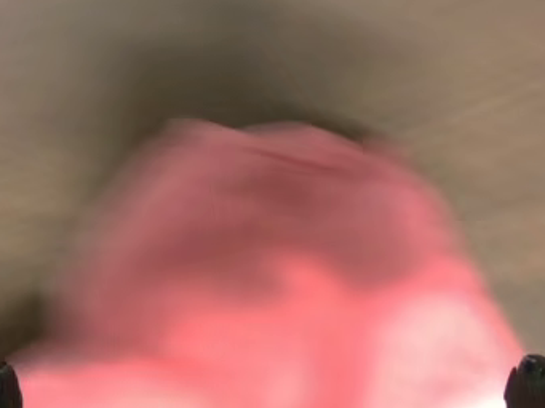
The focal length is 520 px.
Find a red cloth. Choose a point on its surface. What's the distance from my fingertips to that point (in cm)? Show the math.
Where the fingertips would meet: pixel (258, 385), depth ~ 9.5 cm
Red cloth: pixel (286, 346), depth ~ 21.9 cm
Ahead = object depth - fingertip depth = 21.9 - 9.5 = 12.4 cm
Right of the fingertips ~ 1.1 cm
Down from the fingertips ~ 2.7 cm
Distance = sqrt(ahead**2 + right**2 + down**2) = sqrt(12.4**2 + 1.1**2 + 2.7**2) = 12.7 cm
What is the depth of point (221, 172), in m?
0.238
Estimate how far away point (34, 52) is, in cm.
25.3
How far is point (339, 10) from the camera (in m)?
0.252
